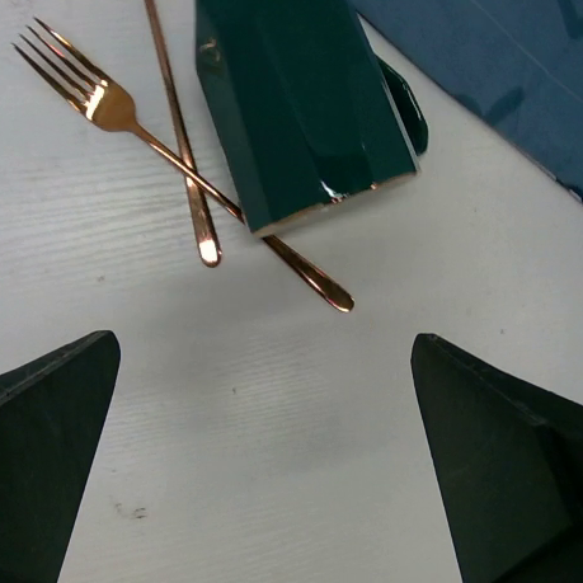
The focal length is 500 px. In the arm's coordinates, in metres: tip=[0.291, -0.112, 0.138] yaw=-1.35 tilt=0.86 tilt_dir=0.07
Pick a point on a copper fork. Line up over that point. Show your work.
Copper fork: pixel (83, 84)
Where the gripper would land: (233, 309)
Offset right in the image: about -0.076 m
Offset up in the image: about 0.114 m
Image right, in the arm's axes = (cos(yaw), sin(yaw)) = (cos(-1.35), sin(-1.35)) = (0.219, -0.976)
Image up, in the arm's axes = (-sin(yaw), cos(yaw)) = (0.976, 0.219)
Move = offset right * image right + offset up * image up = -0.076 * (0.219, -0.976) + 0.114 * (0.976, 0.219) = (0.095, 0.099) m
New position = tip + move = (0.291, -0.112) + (0.095, 0.099) = (0.386, -0.013) m
Distance to move = sqrt(0.095^2 + 0.099^2) = 0.137 m
Already lined up (within 0.02 m)? 0.137 >= 0.02, so no
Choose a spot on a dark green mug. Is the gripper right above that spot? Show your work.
Dark green mug: pixel (320, 125)
Where the gripper would land: (233, 309)
Offset right in the image: about 0.028 m
Offset up in the image: about 0.079 m
Image right, in the arm's axes = (cos(yaw), sin(yaw)) = (cos(-1.35), sin(-1.35)) = (0.219, -0.976)
Image up, in the arm's axes = (-sin(yaw), cos(yaw)) = (0.976, 0.219)
Move = offset right * image right + offset up * image up = 0.028 * (0.219, -0.976) + 0.079 * (0.976, 0.219) = (0.083, -0.010) m
New position = tip + move = (0.291, -0.112) + (0.083, -0.010) = (0.374, -0.122) m
Distance to move = sqrt(0.083^2 + (-0.010)^2) = 0.084 m
Lined up (within 0.02 m)? 0.084 >= 0.02, so no
